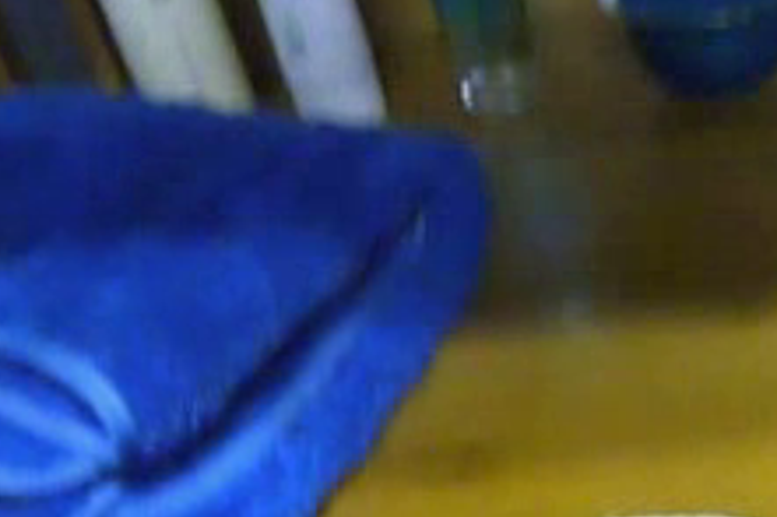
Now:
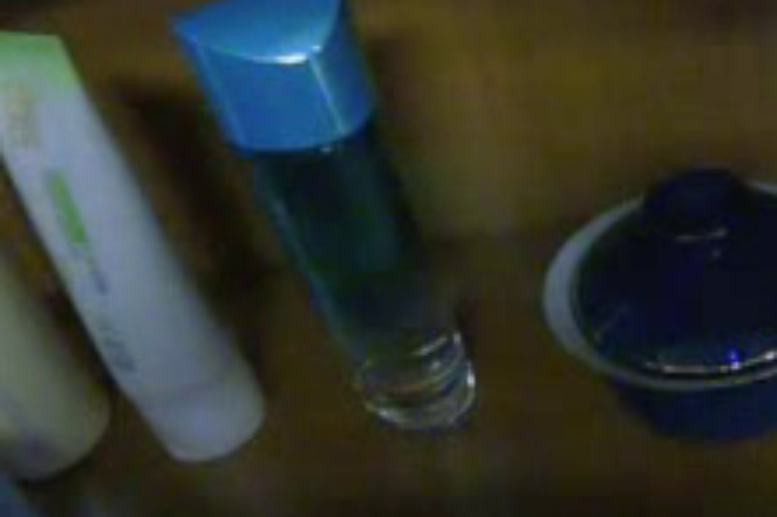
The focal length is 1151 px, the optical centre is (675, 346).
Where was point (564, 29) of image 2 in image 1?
out of view
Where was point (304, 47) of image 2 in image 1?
out of view
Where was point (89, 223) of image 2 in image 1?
out of view
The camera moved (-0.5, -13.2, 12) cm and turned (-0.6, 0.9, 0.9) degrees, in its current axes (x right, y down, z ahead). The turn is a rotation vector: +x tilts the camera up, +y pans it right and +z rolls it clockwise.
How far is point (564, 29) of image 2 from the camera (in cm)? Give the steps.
Same point in image 1: out of view, so can't triangulate
Estimated depth ≈ 31.6 cm
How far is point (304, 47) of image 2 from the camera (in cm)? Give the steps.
Same point in image 1: out of view, so can't triangulate
Estimated depth ≈ 21.6 cm
